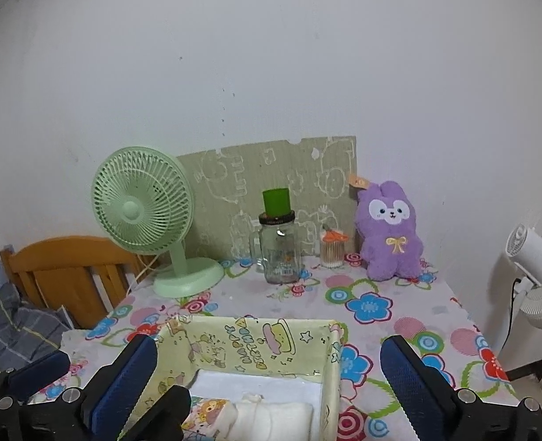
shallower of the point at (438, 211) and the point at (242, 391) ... the point at (242, 391)
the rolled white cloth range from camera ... 201 mm
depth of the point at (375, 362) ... 301 mm
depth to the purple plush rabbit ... 498 mm
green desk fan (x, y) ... (147, 218)
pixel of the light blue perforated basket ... not in frame
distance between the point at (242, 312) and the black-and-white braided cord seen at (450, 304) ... no black-and-white braided cord visible
